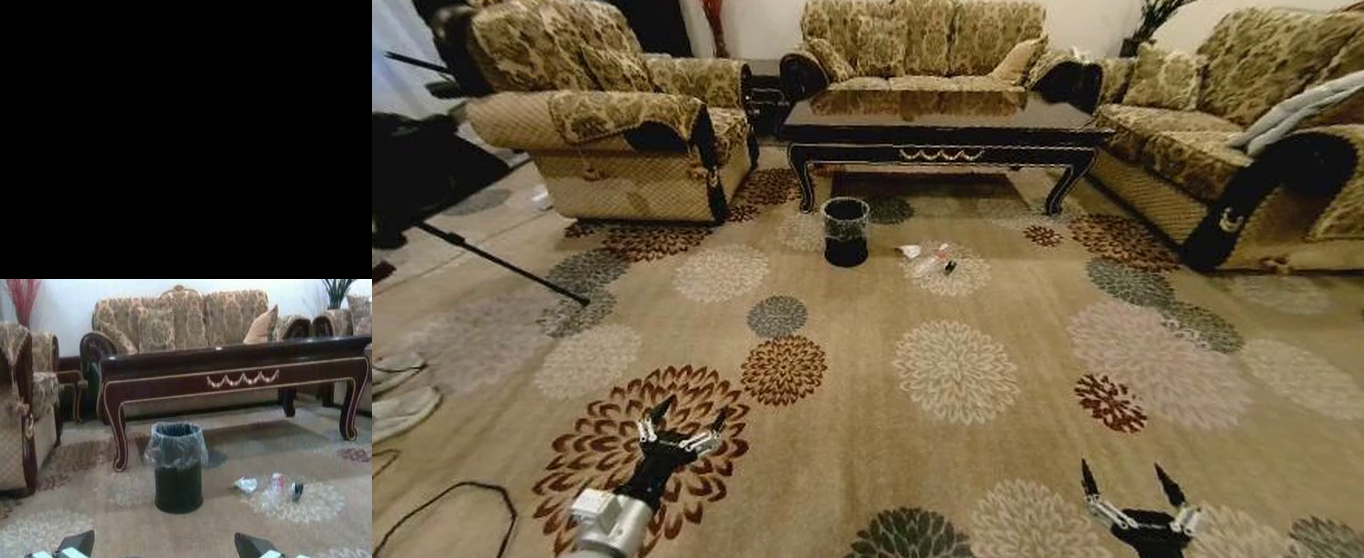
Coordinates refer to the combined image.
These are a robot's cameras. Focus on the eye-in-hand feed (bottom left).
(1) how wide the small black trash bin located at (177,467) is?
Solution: 0.21 metres
